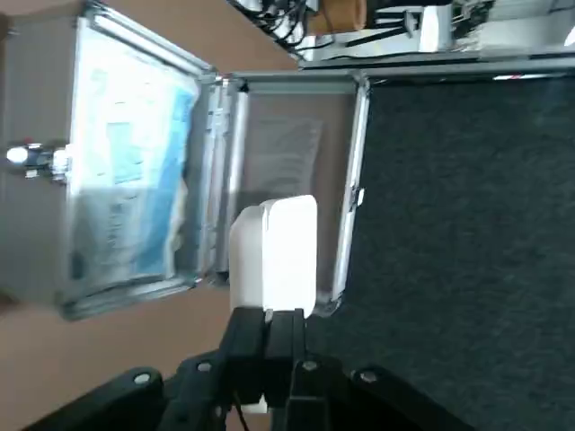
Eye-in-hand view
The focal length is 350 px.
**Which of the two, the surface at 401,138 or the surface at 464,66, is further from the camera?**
the surface at 401,138

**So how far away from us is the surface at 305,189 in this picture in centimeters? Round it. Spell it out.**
thirty-eight centimetres

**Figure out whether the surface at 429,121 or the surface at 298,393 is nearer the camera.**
the surface at 298,393

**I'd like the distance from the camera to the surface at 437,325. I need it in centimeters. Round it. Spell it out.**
seventy-six centimetres

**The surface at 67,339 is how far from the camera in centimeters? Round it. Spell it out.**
thirty-nine centimetres

